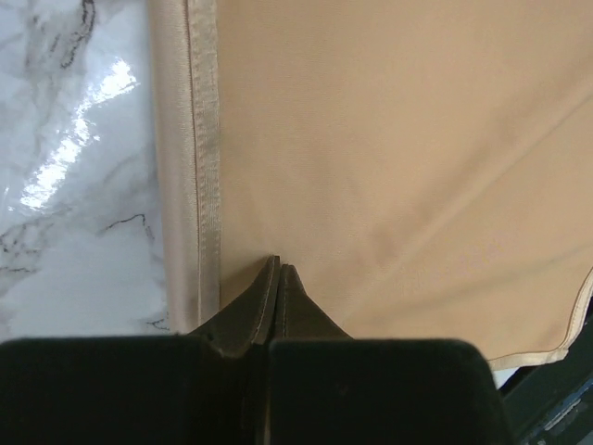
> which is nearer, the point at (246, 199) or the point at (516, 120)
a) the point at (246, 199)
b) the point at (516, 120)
a
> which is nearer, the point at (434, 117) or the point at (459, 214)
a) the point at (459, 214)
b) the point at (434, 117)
b
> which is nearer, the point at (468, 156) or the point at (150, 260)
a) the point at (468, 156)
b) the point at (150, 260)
b
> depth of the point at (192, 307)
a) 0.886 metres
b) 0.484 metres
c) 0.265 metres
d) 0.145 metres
d
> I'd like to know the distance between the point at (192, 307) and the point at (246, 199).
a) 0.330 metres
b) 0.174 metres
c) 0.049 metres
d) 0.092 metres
c
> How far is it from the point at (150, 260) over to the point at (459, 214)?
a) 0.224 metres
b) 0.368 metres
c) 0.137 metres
c
